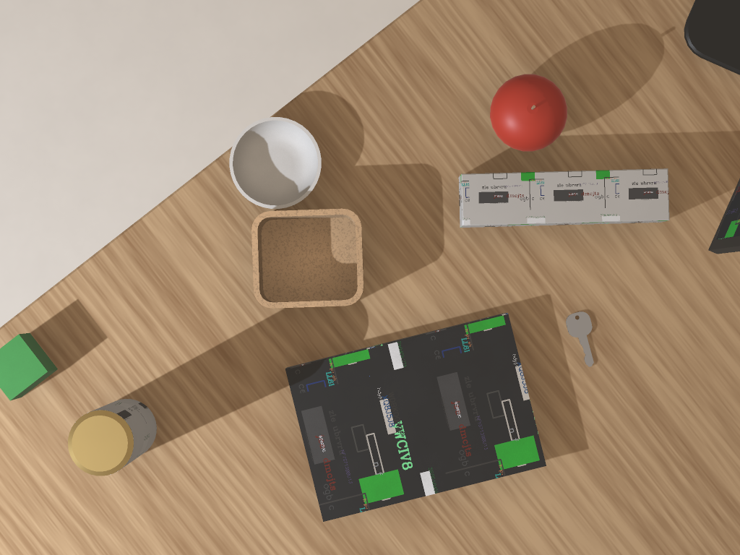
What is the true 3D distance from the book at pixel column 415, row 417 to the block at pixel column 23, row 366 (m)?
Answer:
Approximately 0.34 m
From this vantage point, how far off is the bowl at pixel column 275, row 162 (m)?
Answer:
Approximately 1.29 m
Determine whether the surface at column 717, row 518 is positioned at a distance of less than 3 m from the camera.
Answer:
Yes
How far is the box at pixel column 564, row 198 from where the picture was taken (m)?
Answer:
Approximately 1.26 m
